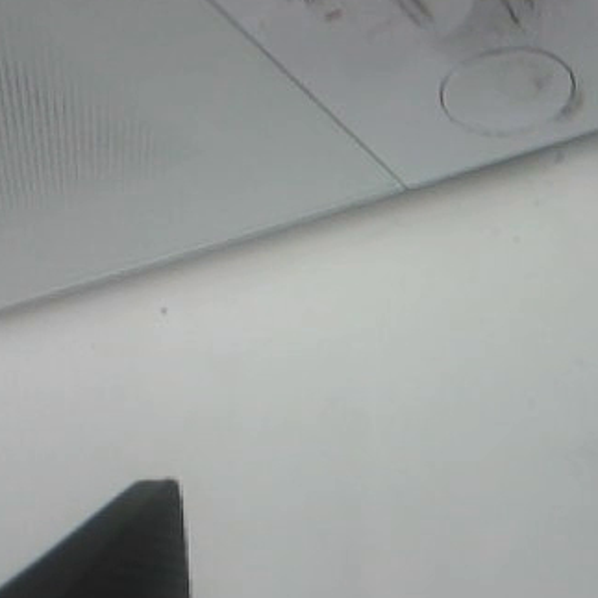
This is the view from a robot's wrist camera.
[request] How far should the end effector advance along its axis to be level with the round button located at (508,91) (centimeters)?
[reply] 14.9
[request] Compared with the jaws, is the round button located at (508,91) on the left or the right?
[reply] right
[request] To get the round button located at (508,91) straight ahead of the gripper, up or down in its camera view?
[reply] up
